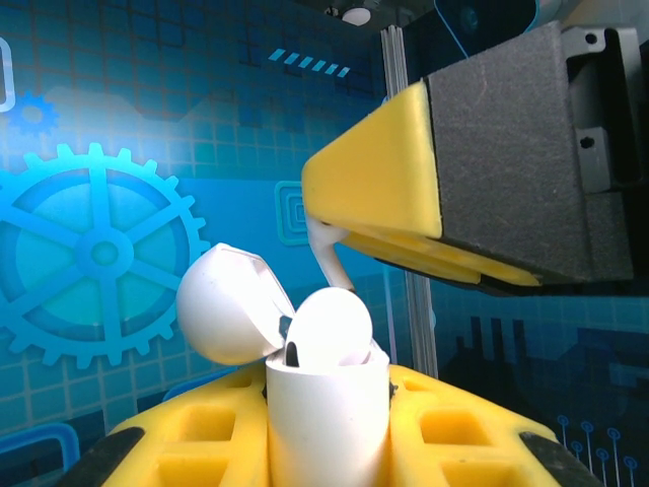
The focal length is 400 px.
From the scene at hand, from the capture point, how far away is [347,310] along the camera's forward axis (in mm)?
70

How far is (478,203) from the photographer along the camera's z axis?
8.2 cm

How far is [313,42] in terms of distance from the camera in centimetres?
76.4

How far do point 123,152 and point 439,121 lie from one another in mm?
552

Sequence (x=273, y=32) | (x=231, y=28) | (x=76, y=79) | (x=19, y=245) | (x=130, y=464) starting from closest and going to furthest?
(x=130, y=464) → (x=19, y=245) → (x=76, y=79) → (x=231, y=28) → (x=273, y=32)

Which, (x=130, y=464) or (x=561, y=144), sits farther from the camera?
(x=561, y=144)

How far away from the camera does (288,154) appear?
0.711 metres

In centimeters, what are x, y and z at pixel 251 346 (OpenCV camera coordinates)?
(-1.2, 1.8, 6.8)

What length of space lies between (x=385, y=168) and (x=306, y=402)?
0.053 metres

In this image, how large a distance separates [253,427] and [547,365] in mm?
770

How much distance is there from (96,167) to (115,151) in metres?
0.033

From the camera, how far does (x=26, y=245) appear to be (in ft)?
1.520

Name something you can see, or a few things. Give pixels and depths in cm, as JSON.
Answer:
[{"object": "white charging case", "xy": [327, 415], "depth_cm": 5.9}]

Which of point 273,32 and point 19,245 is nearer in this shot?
point 19,245

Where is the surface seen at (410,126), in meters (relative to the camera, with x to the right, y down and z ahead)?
(0.019, -0.025, 0.086)

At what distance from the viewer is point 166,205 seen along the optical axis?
569 millimetres

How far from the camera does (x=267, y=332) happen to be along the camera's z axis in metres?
0.068

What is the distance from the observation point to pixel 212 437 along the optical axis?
7.0 cm
